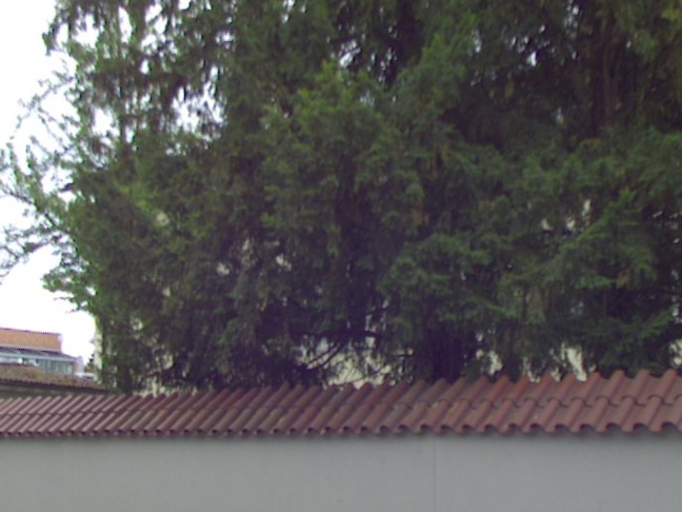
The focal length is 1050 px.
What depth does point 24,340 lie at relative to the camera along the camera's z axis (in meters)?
75.5

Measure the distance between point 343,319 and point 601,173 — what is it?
2987 mm

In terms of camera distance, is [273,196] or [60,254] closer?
[273,196]

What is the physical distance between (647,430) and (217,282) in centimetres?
501

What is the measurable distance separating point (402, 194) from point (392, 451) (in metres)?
2.24

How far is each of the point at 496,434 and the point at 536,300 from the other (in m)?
1.27

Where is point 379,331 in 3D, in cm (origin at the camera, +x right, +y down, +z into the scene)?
(46, 88, 1266)

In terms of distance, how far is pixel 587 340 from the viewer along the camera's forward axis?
33.8 ft

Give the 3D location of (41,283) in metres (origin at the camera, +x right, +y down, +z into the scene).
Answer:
(-7.61, 0.69, 26.49)

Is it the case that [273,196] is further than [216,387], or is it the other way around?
[216,387]

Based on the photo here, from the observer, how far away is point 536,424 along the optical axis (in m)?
8.48

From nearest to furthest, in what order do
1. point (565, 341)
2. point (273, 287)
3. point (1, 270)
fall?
point (565, 341)
point (273, 287)
point (1, 270)

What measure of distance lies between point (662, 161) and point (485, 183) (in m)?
1.58

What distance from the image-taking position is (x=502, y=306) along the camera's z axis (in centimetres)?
975

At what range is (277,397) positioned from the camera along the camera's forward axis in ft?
41.9

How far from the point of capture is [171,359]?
13.3 meters

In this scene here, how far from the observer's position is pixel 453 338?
421 inches

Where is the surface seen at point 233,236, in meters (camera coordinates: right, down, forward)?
(-1.20, -0.19, 11.61)

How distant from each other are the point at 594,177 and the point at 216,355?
5.35 meters

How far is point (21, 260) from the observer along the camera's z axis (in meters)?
22.7

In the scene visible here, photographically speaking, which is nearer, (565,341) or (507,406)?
(507,406)

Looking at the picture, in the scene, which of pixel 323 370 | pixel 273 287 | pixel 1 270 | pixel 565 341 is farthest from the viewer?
pixel 1 270

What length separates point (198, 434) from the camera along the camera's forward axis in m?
10.9
